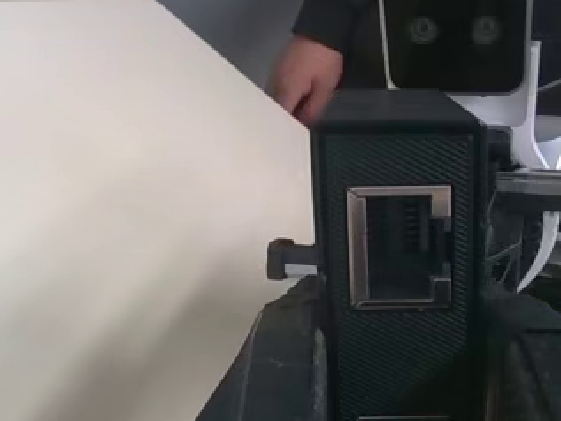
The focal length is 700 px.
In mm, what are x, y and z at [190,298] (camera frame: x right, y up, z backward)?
(-42, -42, -334)

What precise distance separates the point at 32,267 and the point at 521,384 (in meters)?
0.247

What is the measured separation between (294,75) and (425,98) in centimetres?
67.1

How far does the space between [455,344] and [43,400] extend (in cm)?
19.3

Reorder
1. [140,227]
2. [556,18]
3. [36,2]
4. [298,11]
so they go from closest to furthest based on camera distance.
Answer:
[556,18] → [140,227] → [36,2] → [298,11]

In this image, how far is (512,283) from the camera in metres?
0.203

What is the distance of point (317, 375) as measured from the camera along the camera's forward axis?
0.237ft

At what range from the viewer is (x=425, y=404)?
0.273 feet

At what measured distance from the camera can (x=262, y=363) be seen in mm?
74

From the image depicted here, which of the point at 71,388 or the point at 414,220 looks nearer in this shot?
the point at 414,220

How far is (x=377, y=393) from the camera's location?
0.085 meters

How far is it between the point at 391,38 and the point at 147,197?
0.693 ft

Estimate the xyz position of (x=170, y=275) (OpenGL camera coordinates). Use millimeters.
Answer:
(-52, -31, -338)

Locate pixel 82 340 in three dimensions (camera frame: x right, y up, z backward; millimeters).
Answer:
(-75, -50, -272)

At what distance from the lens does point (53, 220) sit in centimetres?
31.4

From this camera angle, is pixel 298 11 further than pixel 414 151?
Yes

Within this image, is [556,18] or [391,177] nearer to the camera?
[391,177]

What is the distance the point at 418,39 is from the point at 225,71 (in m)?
0.465

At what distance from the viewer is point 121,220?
346 millimetres

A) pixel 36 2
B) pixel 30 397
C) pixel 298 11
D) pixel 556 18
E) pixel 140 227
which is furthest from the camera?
pixel 298 11

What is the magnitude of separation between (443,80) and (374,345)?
5.10 inches

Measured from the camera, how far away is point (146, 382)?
275 mm

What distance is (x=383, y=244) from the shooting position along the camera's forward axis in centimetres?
8.4
